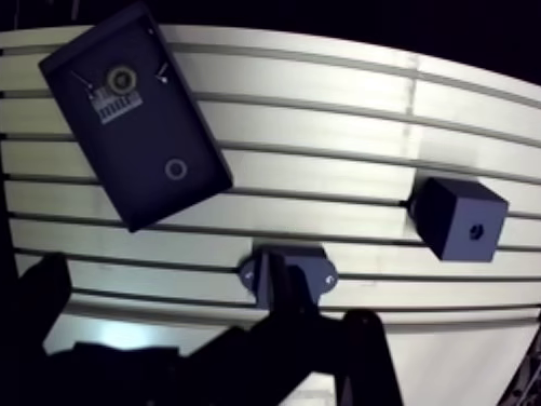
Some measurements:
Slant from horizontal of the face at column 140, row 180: 2°
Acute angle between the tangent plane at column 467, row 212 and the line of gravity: 89°
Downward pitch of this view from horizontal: 69°
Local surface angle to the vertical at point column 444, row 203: 5°
